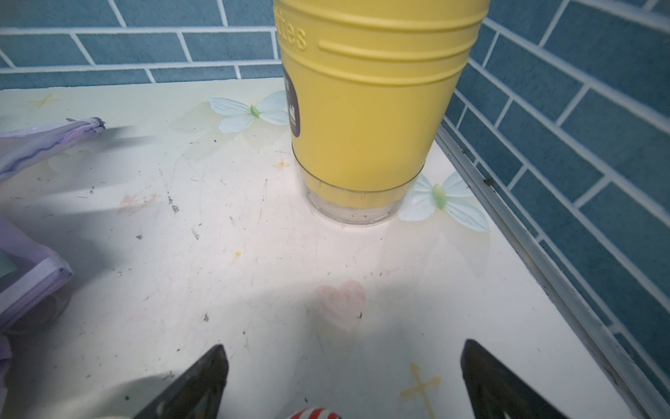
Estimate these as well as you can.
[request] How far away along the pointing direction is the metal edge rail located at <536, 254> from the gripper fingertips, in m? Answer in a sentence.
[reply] Depth-wise, along the approach, the metal edge rail located at <536, 254> lies in front of the fingers by 0.128 m.
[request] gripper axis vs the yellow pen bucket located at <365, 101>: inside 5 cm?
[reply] No
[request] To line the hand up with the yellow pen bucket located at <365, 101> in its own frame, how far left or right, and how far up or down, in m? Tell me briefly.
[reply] It's 0.013 m right and 0.083 m up.
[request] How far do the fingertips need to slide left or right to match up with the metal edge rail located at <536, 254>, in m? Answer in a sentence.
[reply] Seen from the wrist camera, the metal edge rail located at <536, 254> is offset from the fingertips by 0.191 m right.
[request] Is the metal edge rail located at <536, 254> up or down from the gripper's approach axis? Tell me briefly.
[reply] You'd move down.
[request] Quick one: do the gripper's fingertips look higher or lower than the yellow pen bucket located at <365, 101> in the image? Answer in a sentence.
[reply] In the image, the gripper's fingertips appear lower than the yellow pen bucket located at <365, 101>.
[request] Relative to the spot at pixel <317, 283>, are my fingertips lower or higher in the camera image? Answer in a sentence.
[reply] The fingertips are lower in the camera image.
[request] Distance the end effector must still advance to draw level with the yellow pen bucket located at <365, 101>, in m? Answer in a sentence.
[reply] The forward distance from the fingertips along the gripper's axis to the yellow pen bucket located at <365, 101> is 0.064 m.
